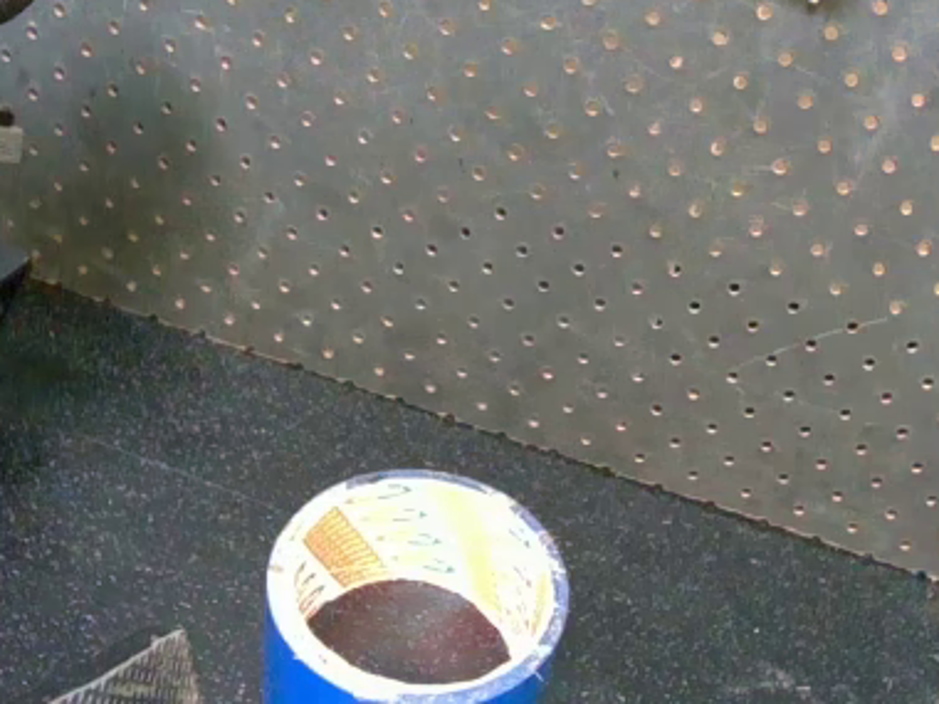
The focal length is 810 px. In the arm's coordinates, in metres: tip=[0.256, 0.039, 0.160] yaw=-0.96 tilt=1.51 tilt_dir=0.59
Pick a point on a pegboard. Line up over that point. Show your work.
Pegboard: pixel (774, 310)
Going straight down, the gripper lands: below the image
Gap right in the image ≈ 0.096 m
Gap up in the image ≈ 0.235 m
Image right, in the arm's axes = (cos(yaw), sin(yaw)) = (cos(-0.96), sin(-0.96)) = (0.574, -0.819)
Image up, in the arm's axes = (-sin(yaw), cos(yaw)) = (0.819, 0.574)
Move = gap right × image right + gap up × image up = 0.096 × (0.574, -0.819) + 0.235 × (0.819, 0.574) = (0.248, 0.056) m
New position = tip + move = (0.256, 0.039) + (0.248, 0.056) = (0.504, 0.095) m
Length of the move = √(0.248² + 0.056²) = 0.254 m
Lined up already (within 0.02 m)? 0.254 ≥ 0.02, so no
